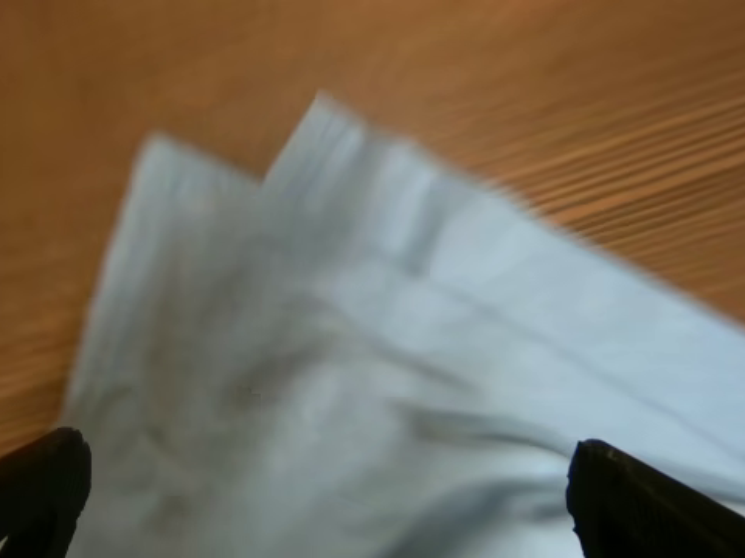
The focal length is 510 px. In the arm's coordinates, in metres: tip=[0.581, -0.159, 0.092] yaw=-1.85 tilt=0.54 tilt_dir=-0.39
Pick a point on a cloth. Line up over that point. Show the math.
Cloth: at (363, 341)
Spot straight below the gripper: (312, 390)
Offset right in the image ~ 0.019 m
Offset up in the image ~ 0.018 m
Image right, in the arm's axes = (cos(yaw), sin(yaw)) = (cos(-1.85), sin(-1.85)) = (-0.276, -0.961)
Image up, in the arm's axes = (-sin(yaw), cos(yaw)) = (0.961, -0.276)
Move = offset right * image right + offset up * image up = 0.019 * (-0.276, -0.961) + 0.018 * (0.961, -0.276) = (0.012, -0.023) m
Goal = tip + move = (0.581, -0.159) + (0.012, -0.023) = (0.593, -0.182) m
Length of the move = sqrt(0.012**2 + (-0.023)**2) = 0.026 m
Lined up before the move (within 0.02 m)? 0.026 >= 0.02, so no
